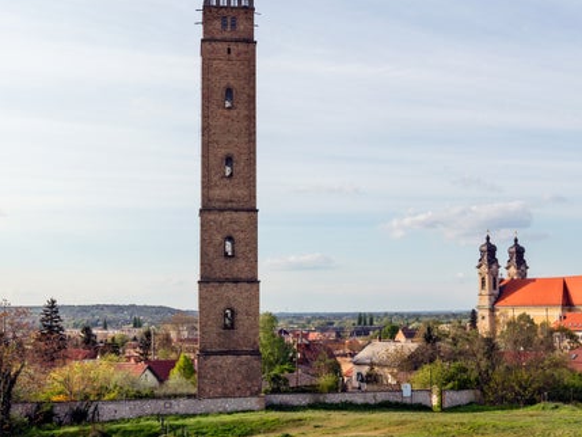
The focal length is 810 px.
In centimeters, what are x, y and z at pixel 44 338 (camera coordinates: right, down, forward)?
(-1965, 955, 6408)

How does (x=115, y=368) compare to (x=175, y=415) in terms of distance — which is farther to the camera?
(x=115, y=368)

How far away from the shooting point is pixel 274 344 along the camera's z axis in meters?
66.9

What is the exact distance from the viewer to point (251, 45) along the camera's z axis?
4378 centimetres

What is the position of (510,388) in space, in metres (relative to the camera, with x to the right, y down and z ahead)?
(12.59, 9.76, 46.27)

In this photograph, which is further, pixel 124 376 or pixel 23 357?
pixel 124 376

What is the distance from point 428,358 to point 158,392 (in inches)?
1013

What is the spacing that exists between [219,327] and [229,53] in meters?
14.6

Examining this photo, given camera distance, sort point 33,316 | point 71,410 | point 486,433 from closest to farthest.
point 486,433, point 71,410, point 33,316

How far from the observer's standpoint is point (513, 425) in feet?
110

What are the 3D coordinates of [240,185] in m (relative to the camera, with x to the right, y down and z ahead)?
(-2.68, -1.76, 43.21)

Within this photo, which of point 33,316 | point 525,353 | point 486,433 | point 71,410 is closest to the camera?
point 486,433

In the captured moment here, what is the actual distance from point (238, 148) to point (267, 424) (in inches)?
578

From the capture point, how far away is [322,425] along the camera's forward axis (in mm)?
36683

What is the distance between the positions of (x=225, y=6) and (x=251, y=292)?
15.4m

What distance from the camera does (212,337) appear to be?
138ft

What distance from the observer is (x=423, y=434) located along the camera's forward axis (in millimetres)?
33044

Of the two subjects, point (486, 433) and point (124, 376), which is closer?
point (486, 433)

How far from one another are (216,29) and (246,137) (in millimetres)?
6023

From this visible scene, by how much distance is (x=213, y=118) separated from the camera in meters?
43.4

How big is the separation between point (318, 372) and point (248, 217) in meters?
34.8

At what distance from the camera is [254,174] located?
4323 centimetres

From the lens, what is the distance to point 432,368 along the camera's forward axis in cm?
4960
